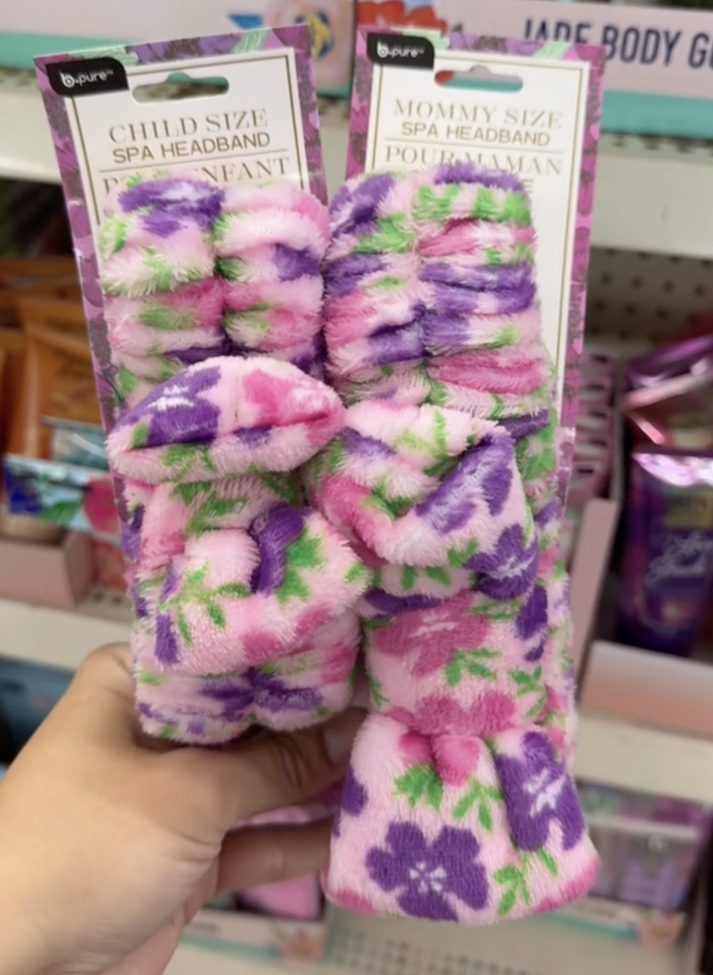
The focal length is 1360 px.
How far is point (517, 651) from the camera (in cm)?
37.9
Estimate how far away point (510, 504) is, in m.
0.35
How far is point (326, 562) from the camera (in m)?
0.35
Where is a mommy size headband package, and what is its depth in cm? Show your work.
Location: (458, 467)
Edge pixels: (458, 917), (464, 37)
Span in pixels = sqrt((464 - 458)**2 + (917 - 37)**2) = 880 px
Physical span ~ 24.5 cm
Distance = focal length * physical span / span in pixels = 1360 * 24.5 / 880 = 37.9 cm
